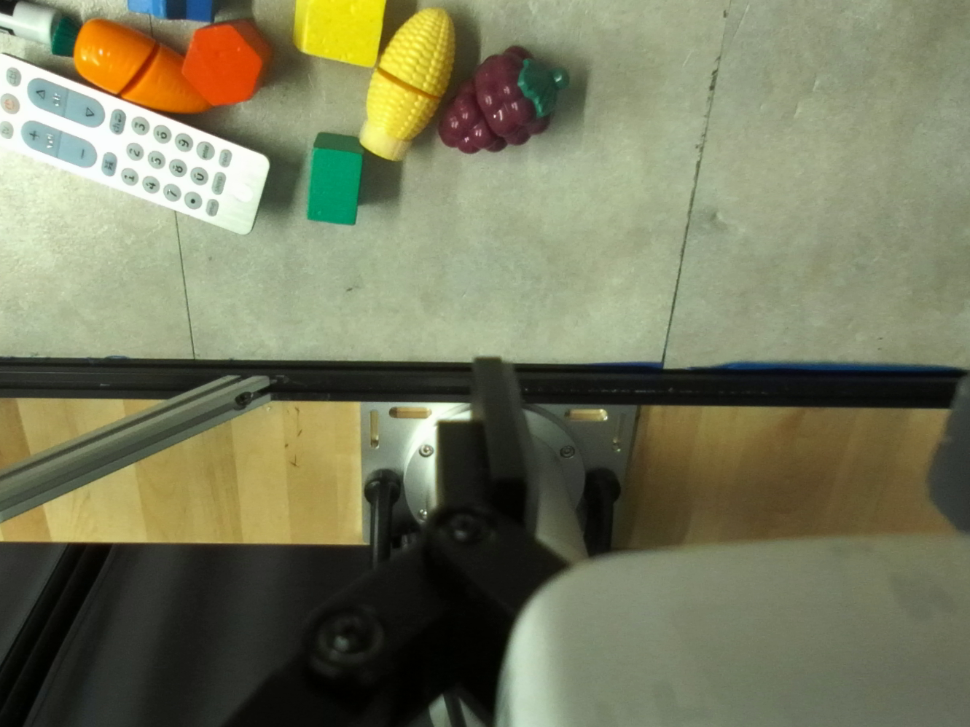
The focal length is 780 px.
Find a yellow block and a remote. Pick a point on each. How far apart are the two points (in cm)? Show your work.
Yellow block: pixel (340, 1), depth: about 38.2 cm
Remote: pixel (58, 122), depth: about 41.7 cm
Gap across the image: about 16.1 cm
Depth gap = 41.7 - 38.2 = 3.5 cm
Distance = sqrt(gap across the image^2 + depth gap^2) = sqrt(16.1^2 + 3.5^2) = 16.5 cm
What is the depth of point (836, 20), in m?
0.412
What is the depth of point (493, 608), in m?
0.096
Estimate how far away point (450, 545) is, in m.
0.103
